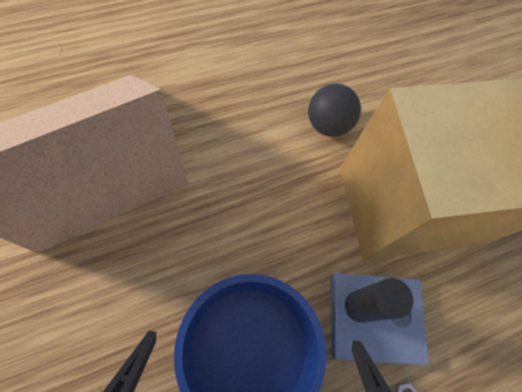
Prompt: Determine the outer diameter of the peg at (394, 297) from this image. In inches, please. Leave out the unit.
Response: 0.8

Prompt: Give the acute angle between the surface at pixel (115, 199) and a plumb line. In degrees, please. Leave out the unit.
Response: 0

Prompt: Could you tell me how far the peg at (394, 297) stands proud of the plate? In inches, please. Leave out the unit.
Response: 2.3

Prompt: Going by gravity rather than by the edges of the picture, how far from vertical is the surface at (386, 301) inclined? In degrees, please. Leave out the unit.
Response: 90

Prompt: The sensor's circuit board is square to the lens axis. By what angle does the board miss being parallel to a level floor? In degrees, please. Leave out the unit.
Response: 22

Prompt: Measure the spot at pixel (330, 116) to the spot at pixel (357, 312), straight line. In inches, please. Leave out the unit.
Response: 5.7

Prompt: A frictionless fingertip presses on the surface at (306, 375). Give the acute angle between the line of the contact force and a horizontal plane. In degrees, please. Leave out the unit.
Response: 4

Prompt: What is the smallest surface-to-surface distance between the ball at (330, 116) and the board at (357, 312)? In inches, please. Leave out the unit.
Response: 4.3

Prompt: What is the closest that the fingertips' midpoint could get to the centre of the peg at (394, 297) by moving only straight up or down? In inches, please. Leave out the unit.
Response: 3.2

